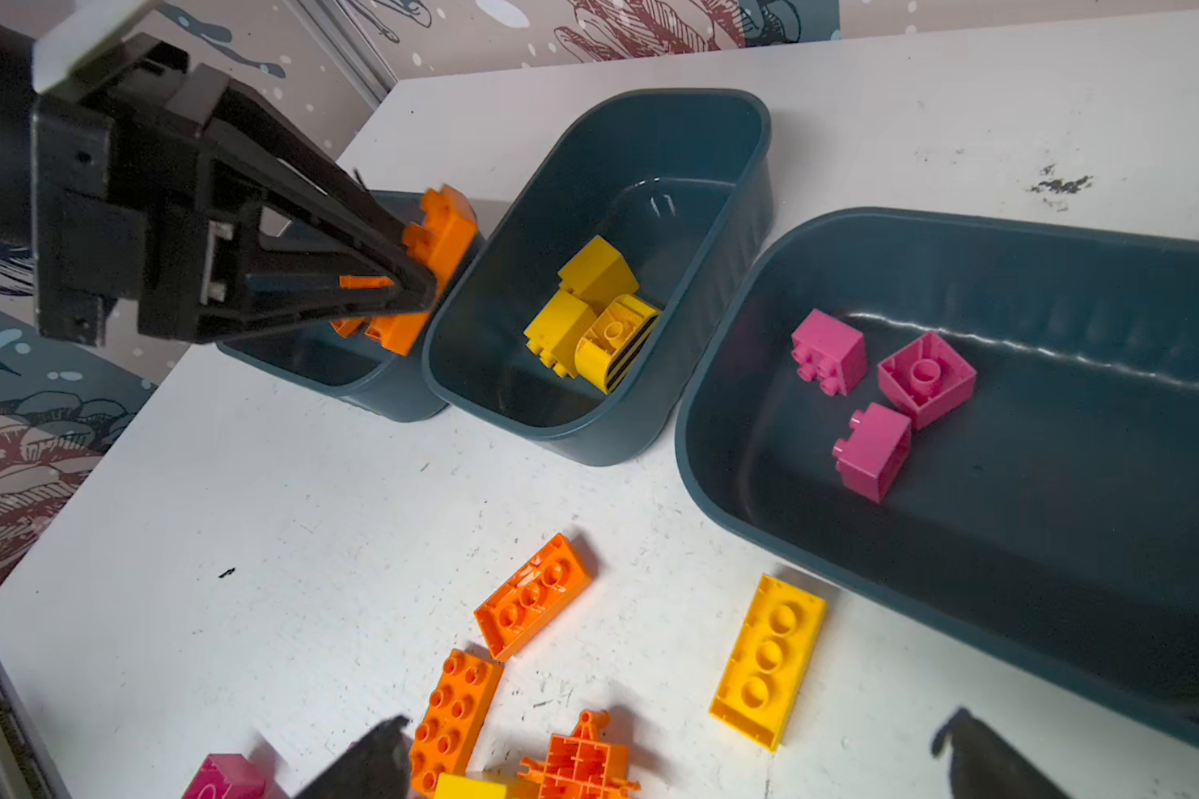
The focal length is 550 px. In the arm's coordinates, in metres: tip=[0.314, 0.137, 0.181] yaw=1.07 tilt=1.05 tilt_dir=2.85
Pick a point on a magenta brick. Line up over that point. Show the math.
Magenta brick: pixel (226, 782)
Spot straight below the gripper: (815, 768)
Gap right in the picture ≈ -0.324 m
Gap up in the picture ≈ -0.002 m
Picture right, in the arm's axes = (cos(yaw), sin(yaw)) = (cos(1.07), sin(1.07)) = (0.480, 0.877)
Picture up, in the arm's axes = (-sin(yaw), cos(yaw)) = (-0.877, 0.480)
Move = gap right × picture right + gap up × picture up = -0.324 × (0.480, 0.877) + (-0.002) × (-0.877, 0.480) = (-0.154, -0.285) m
Target = tip + move = (0.314, 0.137) + (-0.154, -0.285) = (0.160, -0.148) m
Length of the move = √((-0.154)² + (-0.285)²) = 0.324 m
Lined up before moving (within 0.02 m)? 0.324 ≥ 0.02, so no
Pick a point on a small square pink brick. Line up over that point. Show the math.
Small square pink brick: pixel (825, 344)
Spot straight below the gripper: (815, 768)
Gap right in the picture ≈ 0.034 m
Gap up in the picture ≈ 0.174 m
Picture right, in the arm's axes = (cos(yaw), sin(yaw)) = (cos(1.07), sin(1.07)) = (0.480, 0.877)
Picture up, in the arm's axes = (-sin(yaw), cos(yaw)) = (-0.877, 0.480)
Move = gap right × picture right + gap up × picture up = 0.034 × (0.480, 0.877) + 0.174 × (-0.877, 0.480) = (-0.136, 0.113) m
Target = tip + move = (0.314, 0.137) + (-0.136, 0.113) = (0.178, 0.250) m
Length of the move = √((-0.136)² + 0.113²) = 0.177 m
Lined up before moving (within 0.02 m)? 0.177 ≥ 0.02, so no
